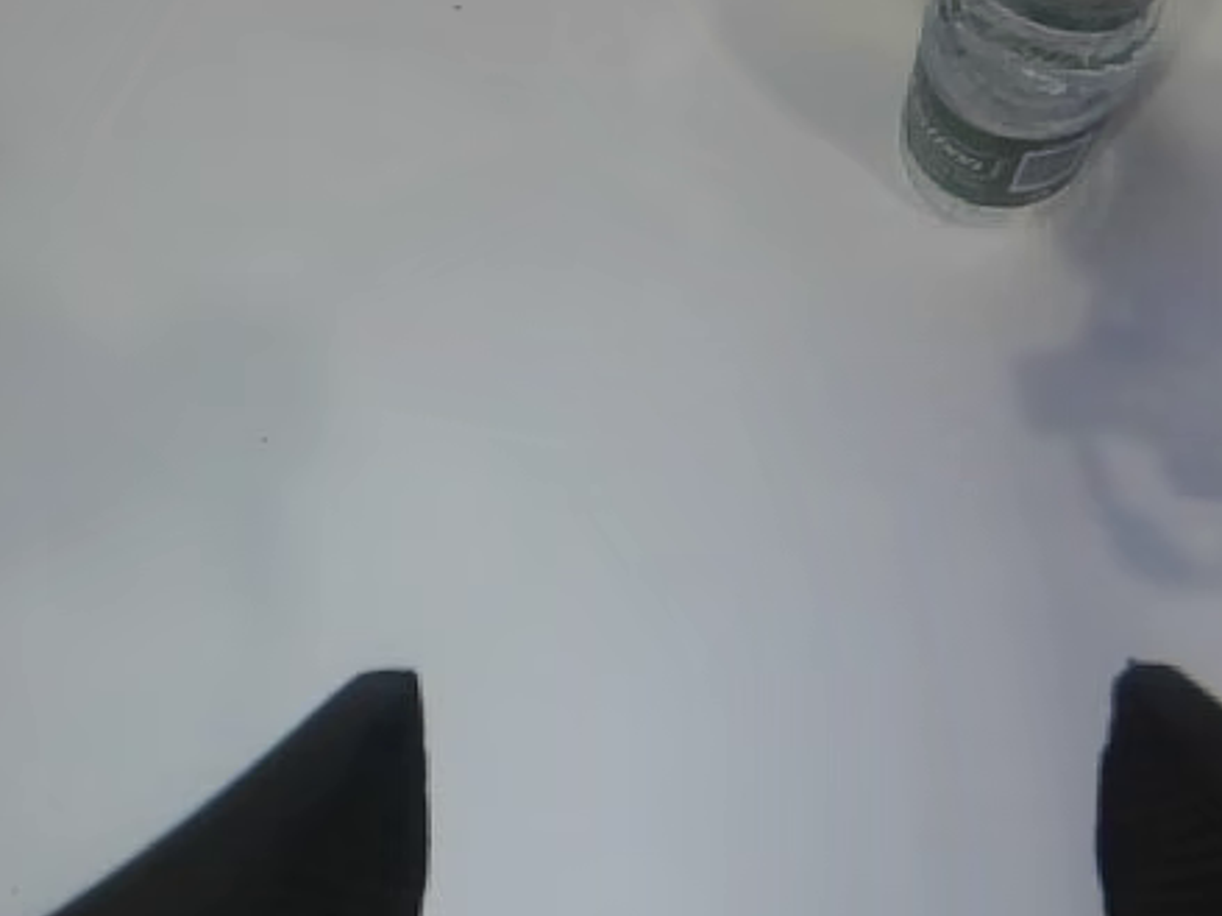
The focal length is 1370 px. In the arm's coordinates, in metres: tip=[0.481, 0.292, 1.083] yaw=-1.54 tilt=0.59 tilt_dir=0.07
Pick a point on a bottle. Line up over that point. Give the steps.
Bottle: pixel (1034, 48)
Where the gripper would land: (778, 730)
Offset right in the image ≈ 0.064 m
Offset up in the image ≈ 0.167 m
Image right, in the arm's axes = (cos(yaw), sin(yaw)) = (cos(-1.54), sin(-1.54)) = (0.031, -1.000)
Image up, in the arm's axes = (-sin(yaw), cos(yaw)) = (1.000, 0.031)
Move = offset right * image right + offset up * image up = 0.064 * (0.031, -1.000) + 0.167 * (1.000, 0.031) = (0.169, -0.059) m
Target = tip + move = (0.481, 0.292) + (0.169, -0.059) = (0.650, 0.233) m
Length of the move = sqrt(0.169^2 + (-0.059)^2) = 0.179 m
Lined up before moving (within 0.02 m)? 0.179 >= 0.02, so no
